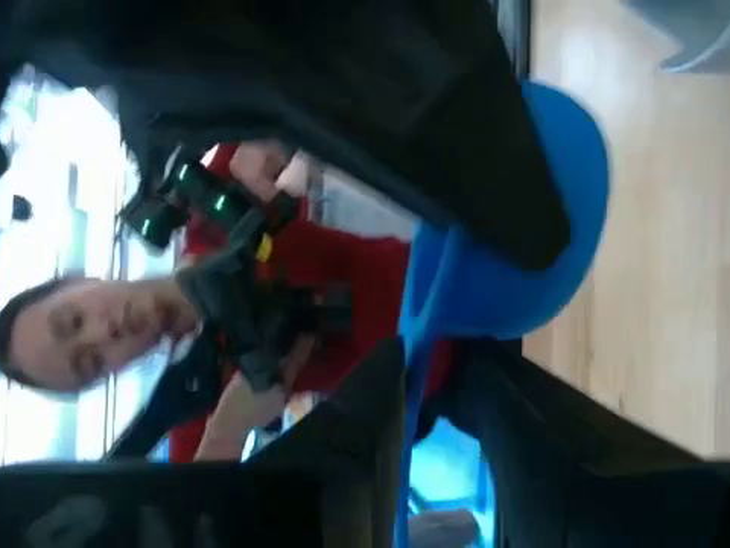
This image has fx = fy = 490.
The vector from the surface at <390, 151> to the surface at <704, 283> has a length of 23.1 centimetres.
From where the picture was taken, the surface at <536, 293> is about 9.6 centimetres away.
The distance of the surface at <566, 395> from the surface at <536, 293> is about 2.9 centimetres.
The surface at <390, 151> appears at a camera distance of 7.5 centimetres.
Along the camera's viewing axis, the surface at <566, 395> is 7.2 centimetres out.
